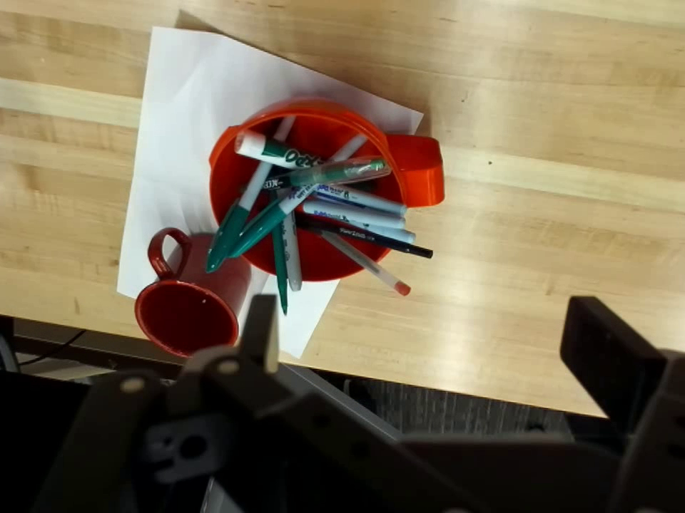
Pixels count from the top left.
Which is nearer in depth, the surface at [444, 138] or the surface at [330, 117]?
the surface at [330, 117]
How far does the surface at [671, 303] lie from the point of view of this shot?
48.2 cm
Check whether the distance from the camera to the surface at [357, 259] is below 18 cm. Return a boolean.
false
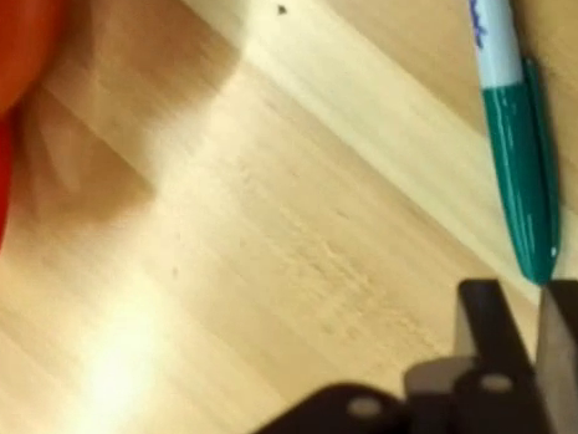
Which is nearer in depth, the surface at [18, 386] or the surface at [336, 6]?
the surface at [336, 6]
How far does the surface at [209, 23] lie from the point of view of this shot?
26.3 cm
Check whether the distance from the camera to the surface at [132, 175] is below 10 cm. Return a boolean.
false
